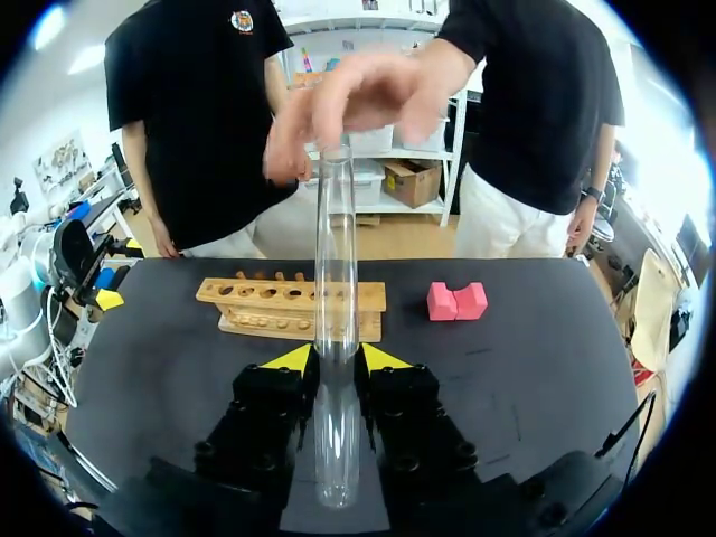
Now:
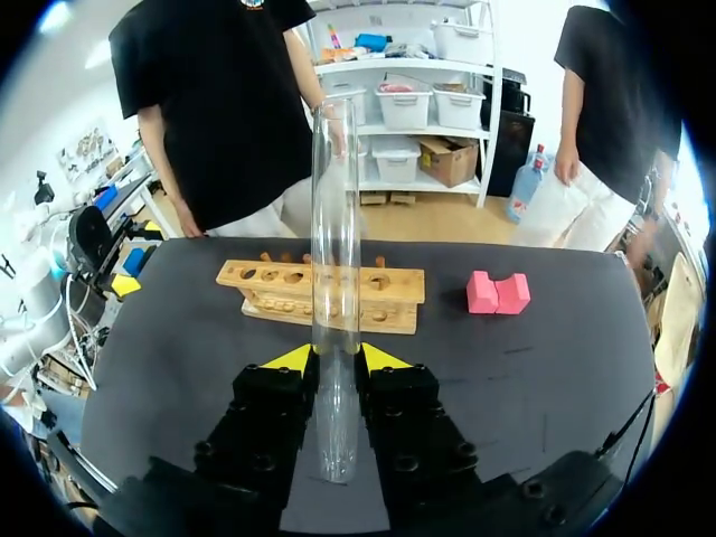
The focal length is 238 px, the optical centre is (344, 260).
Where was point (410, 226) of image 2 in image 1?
[374, 247]
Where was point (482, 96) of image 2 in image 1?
[446, 119]
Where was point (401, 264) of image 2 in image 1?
[363, 278]
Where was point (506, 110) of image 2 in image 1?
[469, 131]
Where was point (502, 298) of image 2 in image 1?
[461, 305]
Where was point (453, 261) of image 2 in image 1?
[413, 274]
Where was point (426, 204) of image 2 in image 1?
[391, 224]
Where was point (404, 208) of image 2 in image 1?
[369, 229]
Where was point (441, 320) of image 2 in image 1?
[404, 327]
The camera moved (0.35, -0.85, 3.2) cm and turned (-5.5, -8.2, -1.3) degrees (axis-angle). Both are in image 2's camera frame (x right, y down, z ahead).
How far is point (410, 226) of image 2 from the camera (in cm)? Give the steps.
Same point in image 1: (374, 247)
Lens distortion: small
With the camera's turn undone = (374, 247) rotated by (5.5, 8.2, 1.3) degrees = (411, 224)
Shift in y = 224 − 226 = -2 px, too small to triangulate
Depth ≈ 147.8 cm
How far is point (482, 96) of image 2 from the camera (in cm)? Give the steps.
Same point in image 1: (446, 119)
Lens distortion: too large to triangulate
Depth ≈ 88.7 cm
